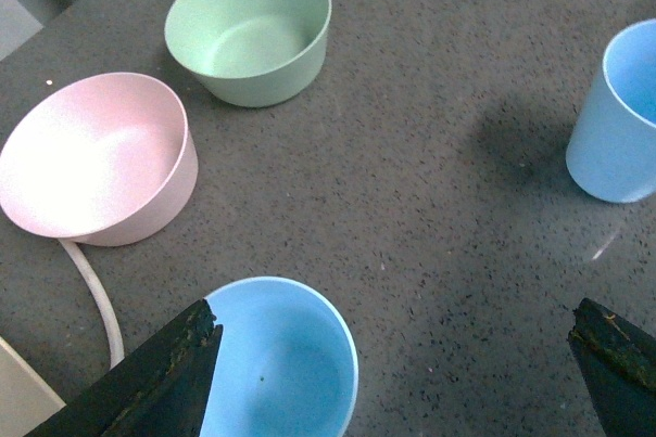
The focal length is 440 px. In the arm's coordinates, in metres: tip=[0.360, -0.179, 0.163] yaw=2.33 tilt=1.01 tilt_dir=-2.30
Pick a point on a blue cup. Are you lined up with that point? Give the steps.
Blue cup: at (631, 148)
Going straight down, the gripper lands at: (392, 381)
Error right in the image ≈ 0.122 m
Error up in the image ≈ 0.101 m
Image right, in the arm's axes = (cos(yaw), sin(yaw)) = (cos(2.33), sin(2.33)) = (-0.688, 0.725)
Image up, in the arm's axes = (-sin(yaw), cos(yaw)) = (-0.725, -0.688)
Move = error right × image right + error up × image up = 0.122 × (-0.688, 0.725) + 0.101 × (-0.725, -0.688) = (-0.157, 0.019) m
Goal = tip + move = (0.360, -0.179) + (-0.157, 0.019) = (0.203, -0.160) m
Distance to move = √((-0.157)² + 0.019²) = 0.158 m
Lined up (within 0.02 m)? 0.158 ≥ 0.02, so no
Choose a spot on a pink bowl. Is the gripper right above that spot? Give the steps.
Pink bowl: at (100, 162)
Going straight down, the gripper lands at: (392, 381)
Error right in the image ≈ -0.204 m
Error up in the image ≈ 0.145 m
Image right, in the arm's axes = (cos(yaw), sin(yaw)) = (cos(2.33), sin(2.33)) = (-0.688, 0.725)
Image up, in the arm's axes = (-sin(yaw), cos(yaw)) = (-0.725, -0.688)
Move = error right × image right + error up × image up = -0.204 × (-0.688, 0.725) + 0.145 × (-0.725, -0.688) = (0.035, -0.248) m
Goal = tip + move = (0.360, -0.179) + (0.035, -0.248) = (0.395, -0.427) m
Distance to move = √(0.035² + (-0.248)²) = 0.250 m
Lined up (within 0.02 m)? 0.250 ≥ 0.02, so no
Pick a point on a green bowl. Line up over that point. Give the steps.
Green bowl: at (247, 28)
Going straight down, the gripper lands at: (392, 381)
Error right in the image ≈ -0.110 m
Error up in the image ≈ 0.273 m
Image right, in the arm's axes = (cos(yaw), sin(yaw)) = (cos(2.33), sin(2.33)) = (-0.688, 0.725)
Image up, in the arm's axes = (-sin(yaw), cos(yaw)) = (-0.725, -0.688)
Move = error right × image right + error up × image up = -0.110 × (-0.688, 0.725) + 0.273 × (-0.725, -0.688) = (-0.122, -0.268) m
Goal = tip + move = (0.360, -0.179) + (-0.122, -0.268) = (0.238, -0.447) m
Distance to move = √((-0.122)² + (-0.268)²) = 0.294 m
Lined up before moving (within 0.02 m)? 0.294 ≥ 0.02, so no
